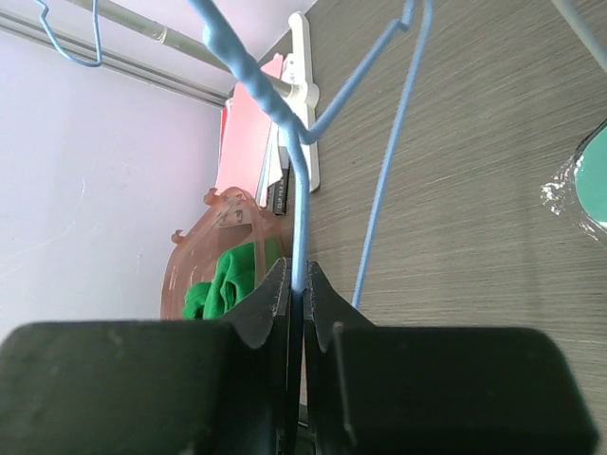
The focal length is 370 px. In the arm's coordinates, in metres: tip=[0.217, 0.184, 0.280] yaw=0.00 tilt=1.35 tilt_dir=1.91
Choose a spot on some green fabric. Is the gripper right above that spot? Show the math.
Green fabric: pixel (210, 300)
Spot straight below the gripper: (577, 306)
Offset right in the image ≈ -0.422 m
Offset up in the image ≈ 0.028 m
Image right, in the arm's axes = (cos(yaw), sin(yaw)) = (cos(0.00), sin(0.00)) = (1.000, 0.000)
Image up, in the arm's axes = (-sin(yaw), cos(yaw)) = (0.000, 1.000)
Move = offset right · image right + offset up · image up = -0.422 · (1.000, 0.000) + 0.028 · (0.000, 1.000) = (-0.422, 0.028) m
Target = tip + move = (0.217, 0.184) + (-0.422, 0.028) = (-0.205, 0.212) m
Length of the move = √((-0.422)² + 0.028²) = 0.423 m
Lined up (within 0.02 m)? 0.423 ≥ 0.02, so no
